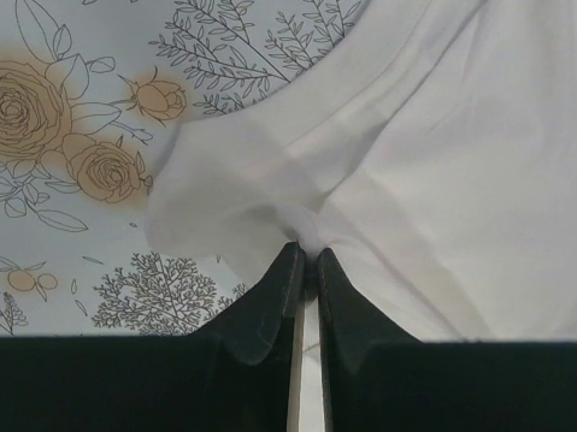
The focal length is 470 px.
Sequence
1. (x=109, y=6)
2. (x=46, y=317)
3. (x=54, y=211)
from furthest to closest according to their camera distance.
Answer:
(x=46, y=317) > (x=54, y=211) > (x=109, y=6)

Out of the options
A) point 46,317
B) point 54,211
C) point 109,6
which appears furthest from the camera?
point 46,317

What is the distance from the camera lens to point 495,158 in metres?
0.216

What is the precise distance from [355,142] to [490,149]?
65 millimetres

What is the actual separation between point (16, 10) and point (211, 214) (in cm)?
10.6

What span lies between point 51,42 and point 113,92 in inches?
1.08

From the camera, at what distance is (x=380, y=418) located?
3.1 centimetres

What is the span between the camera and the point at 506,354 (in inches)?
1.28

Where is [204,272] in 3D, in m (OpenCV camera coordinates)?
(-0.040, 0.027, 0.227)

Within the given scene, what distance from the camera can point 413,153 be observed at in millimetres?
208

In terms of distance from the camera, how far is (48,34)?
177 mm

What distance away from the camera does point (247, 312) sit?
92mm

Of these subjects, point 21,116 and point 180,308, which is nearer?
point 21,116

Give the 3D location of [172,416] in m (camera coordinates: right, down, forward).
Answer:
(-0.007, 0.013, 0.031)

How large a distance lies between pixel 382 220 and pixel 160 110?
0.357 feet

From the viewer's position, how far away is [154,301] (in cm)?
23.1

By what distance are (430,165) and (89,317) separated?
176mm

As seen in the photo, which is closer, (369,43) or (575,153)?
(369,43)

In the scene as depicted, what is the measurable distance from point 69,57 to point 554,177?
223mm

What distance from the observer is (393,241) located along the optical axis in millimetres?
224

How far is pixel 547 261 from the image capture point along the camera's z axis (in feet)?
0.800

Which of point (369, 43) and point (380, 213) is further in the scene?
point (380, 213)

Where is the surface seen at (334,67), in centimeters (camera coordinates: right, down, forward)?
(1.9, -6.1, 19.2)
